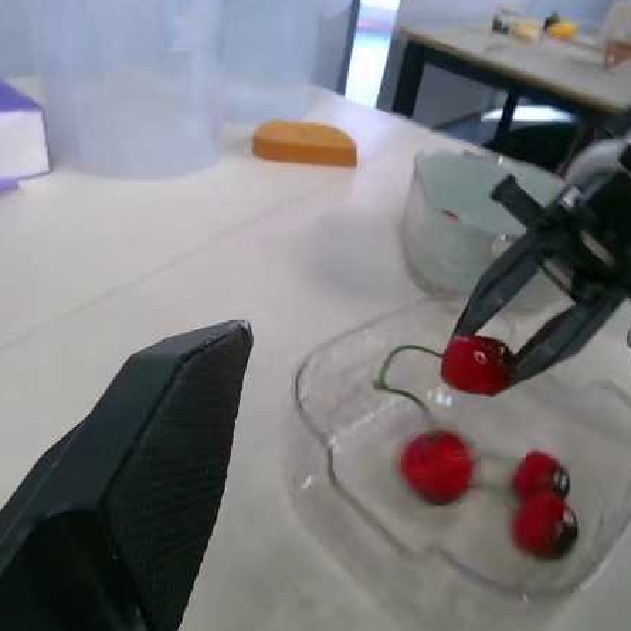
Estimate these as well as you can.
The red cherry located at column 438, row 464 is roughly 3.8 centimetres across.
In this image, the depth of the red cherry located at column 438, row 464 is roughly 28.9 centimetres.
